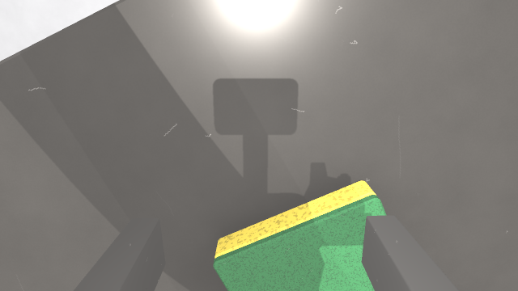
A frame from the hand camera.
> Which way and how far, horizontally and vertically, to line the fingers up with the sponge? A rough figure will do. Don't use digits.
right by two centimetres, down by six centimetres
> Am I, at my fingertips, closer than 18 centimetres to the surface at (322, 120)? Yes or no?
yes
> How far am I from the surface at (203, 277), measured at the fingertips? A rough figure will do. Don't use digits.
fourteen centimetres
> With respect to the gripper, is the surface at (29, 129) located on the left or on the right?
left
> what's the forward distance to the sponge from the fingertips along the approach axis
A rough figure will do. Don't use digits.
seven centimetres
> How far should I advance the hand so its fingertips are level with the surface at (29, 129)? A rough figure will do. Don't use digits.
ten centimetres
